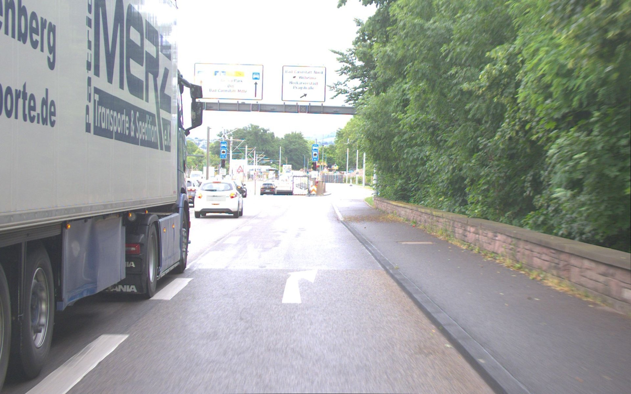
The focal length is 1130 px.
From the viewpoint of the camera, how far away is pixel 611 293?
12.7 metres

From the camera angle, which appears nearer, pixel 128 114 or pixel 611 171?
pixel 128 114

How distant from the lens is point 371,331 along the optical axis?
11258 mm

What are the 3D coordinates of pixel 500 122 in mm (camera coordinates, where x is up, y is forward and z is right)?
(1535, 24723, 4109)

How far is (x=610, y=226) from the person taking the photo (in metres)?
16.7

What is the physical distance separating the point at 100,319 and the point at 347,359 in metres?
3.53

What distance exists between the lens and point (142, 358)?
938 centimetres

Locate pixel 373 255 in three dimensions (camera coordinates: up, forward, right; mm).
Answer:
(-1209, 21798, 1173)

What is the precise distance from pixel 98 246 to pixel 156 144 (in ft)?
10.3

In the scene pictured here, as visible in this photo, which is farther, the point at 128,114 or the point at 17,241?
the point at 128,114

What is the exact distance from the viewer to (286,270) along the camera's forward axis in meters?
18.3

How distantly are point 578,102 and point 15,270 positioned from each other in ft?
37.5

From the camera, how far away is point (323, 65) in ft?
219

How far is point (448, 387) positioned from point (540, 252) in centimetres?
880

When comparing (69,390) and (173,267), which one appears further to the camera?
(173,267)

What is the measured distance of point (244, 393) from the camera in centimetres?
791

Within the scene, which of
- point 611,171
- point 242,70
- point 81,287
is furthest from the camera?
point 242,70

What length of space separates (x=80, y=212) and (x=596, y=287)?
6906 millimetres

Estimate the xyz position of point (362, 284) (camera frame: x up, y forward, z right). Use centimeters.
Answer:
(-132, 1645, 71)

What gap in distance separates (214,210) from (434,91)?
1614 centimetres

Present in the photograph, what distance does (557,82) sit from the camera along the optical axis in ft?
56.5

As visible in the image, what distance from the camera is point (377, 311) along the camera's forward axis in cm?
1308

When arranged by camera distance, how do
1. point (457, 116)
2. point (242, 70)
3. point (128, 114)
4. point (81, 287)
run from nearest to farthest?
point (81, 287), point (128, 114), point (457, 116), point (242, 70)
